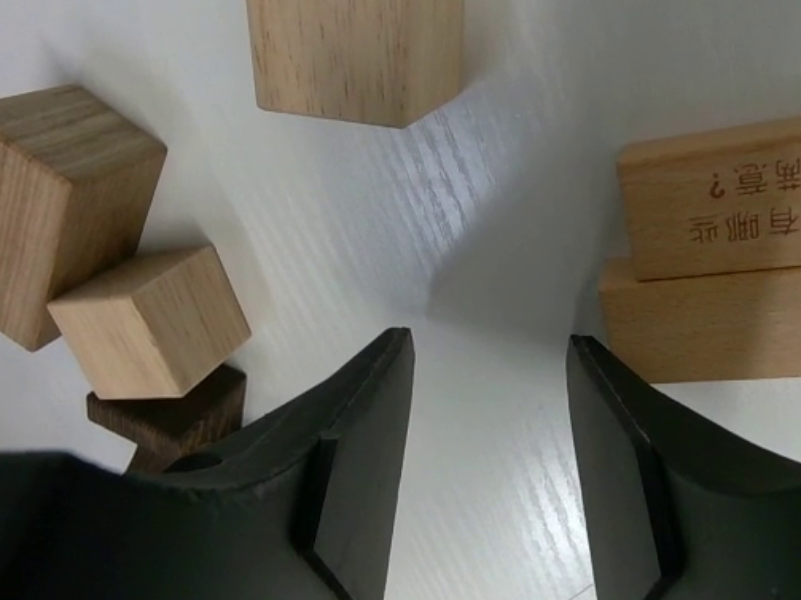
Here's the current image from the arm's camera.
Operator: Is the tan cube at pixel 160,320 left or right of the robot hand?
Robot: Confirmed: left.
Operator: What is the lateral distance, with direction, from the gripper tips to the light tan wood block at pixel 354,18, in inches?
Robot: Looks like 0.8 in to the left.
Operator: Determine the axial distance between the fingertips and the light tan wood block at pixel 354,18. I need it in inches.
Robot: About 0.6 in.
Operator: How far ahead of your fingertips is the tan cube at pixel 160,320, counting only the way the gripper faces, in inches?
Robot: Approx. 0.3 in.
